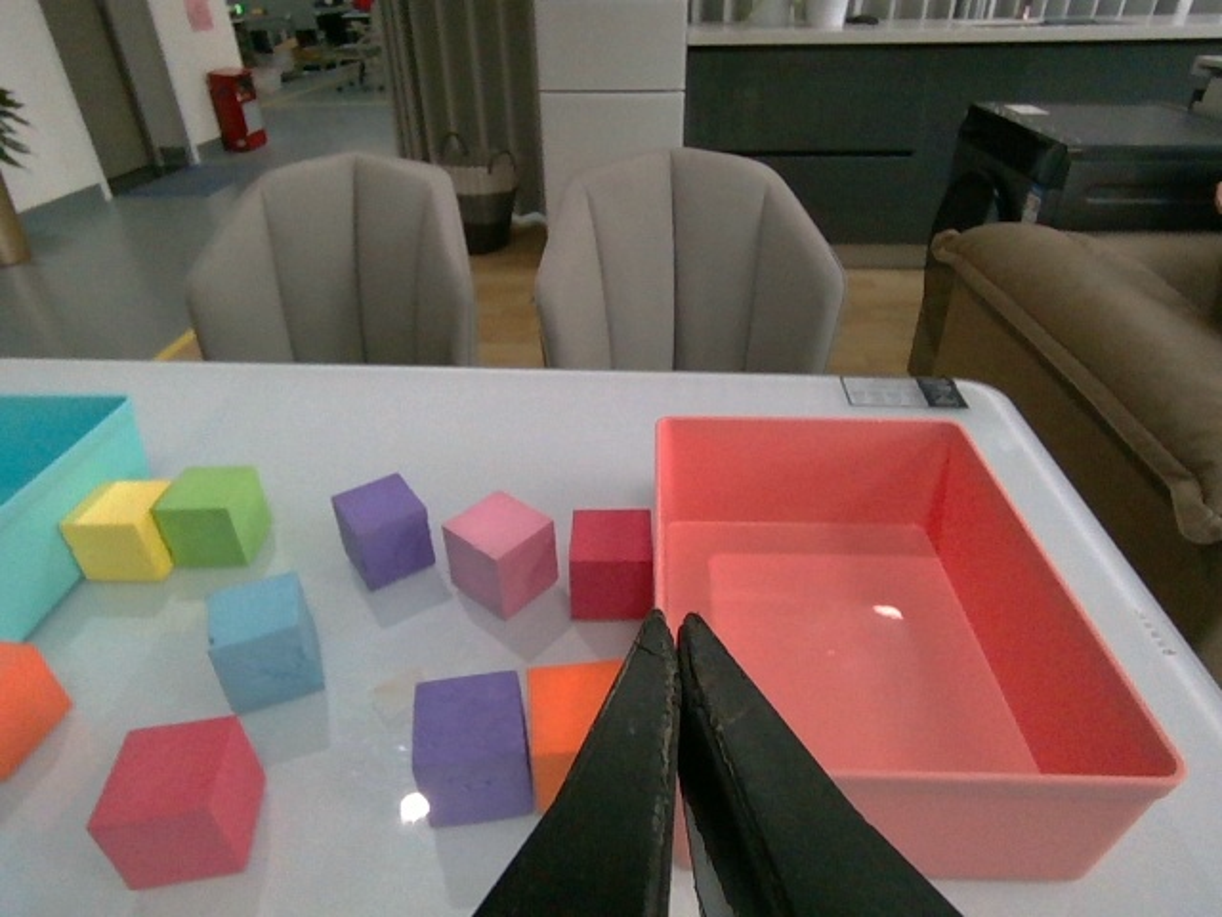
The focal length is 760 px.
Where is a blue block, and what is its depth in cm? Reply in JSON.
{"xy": [264, 654], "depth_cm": 48.3}
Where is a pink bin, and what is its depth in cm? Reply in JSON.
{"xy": [854, 554], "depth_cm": 62.9}
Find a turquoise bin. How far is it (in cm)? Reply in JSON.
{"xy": [65, 457], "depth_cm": 57.6}
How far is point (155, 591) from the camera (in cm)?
60.4
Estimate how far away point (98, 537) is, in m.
0.585
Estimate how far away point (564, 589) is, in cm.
60.4
